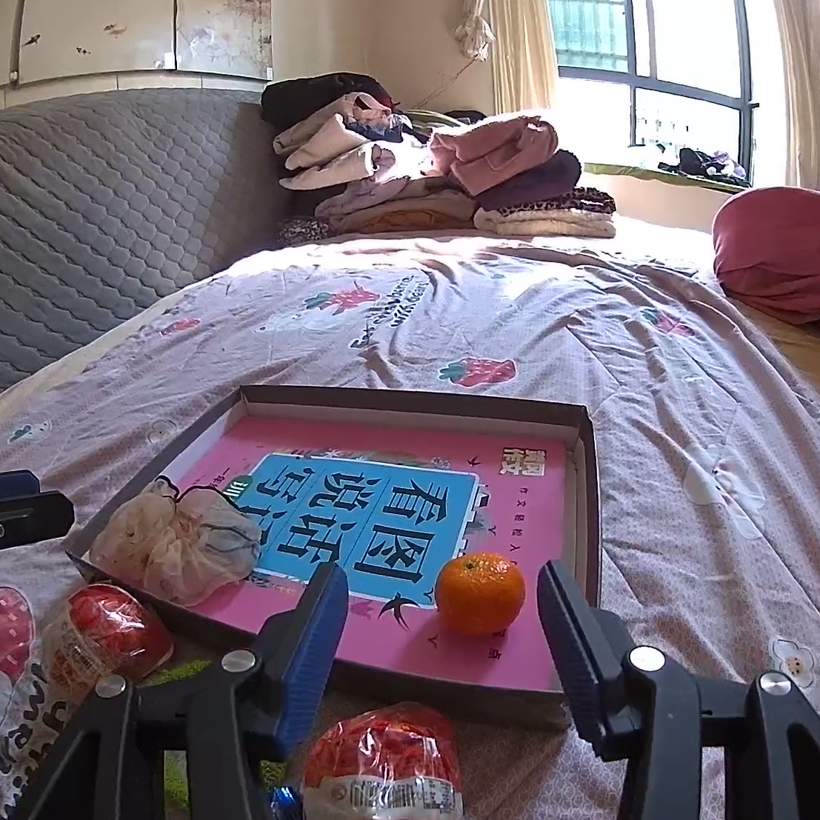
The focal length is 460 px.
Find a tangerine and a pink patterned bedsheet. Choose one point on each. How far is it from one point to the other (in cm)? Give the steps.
Tangerine: pixel (481, 586), depth ≈ 18.9 cm
Pink patterned bedsheet: pixel (756, 546), depth ≈ 23.0 cm
Difference across the image ≈ 17.7 cm
Depth difference = 23.0 - 18.9 = 4.1 cm
Total distance = √(difference across the image² + depth difference²) = √(17.7² + 4.1²) = 18.2 cm
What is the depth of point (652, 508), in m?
0.27
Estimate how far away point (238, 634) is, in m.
0.17
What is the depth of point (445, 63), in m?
1.92
